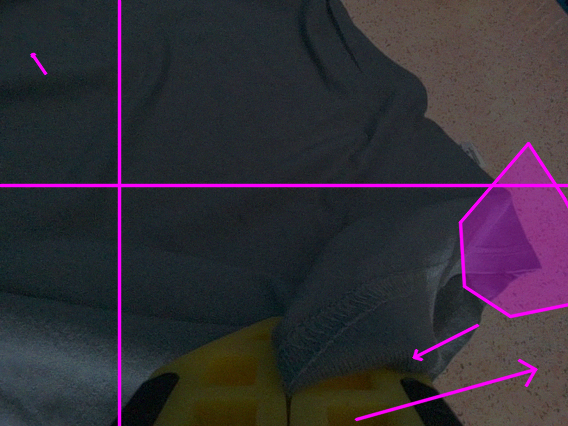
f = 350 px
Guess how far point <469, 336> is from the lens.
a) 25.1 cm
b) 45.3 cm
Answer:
a) 25.1 cm
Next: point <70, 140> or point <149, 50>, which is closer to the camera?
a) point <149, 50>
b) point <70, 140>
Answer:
b) point <70, 140>
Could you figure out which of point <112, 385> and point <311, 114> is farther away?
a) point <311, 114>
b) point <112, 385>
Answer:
a) point <311, 114>
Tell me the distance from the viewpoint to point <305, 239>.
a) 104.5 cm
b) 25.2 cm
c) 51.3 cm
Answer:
b) 25.2 cm
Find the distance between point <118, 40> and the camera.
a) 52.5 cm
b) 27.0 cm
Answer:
b) 27.0 cm
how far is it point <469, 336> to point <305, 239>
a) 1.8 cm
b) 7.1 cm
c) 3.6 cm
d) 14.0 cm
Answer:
d) 14.0 cm
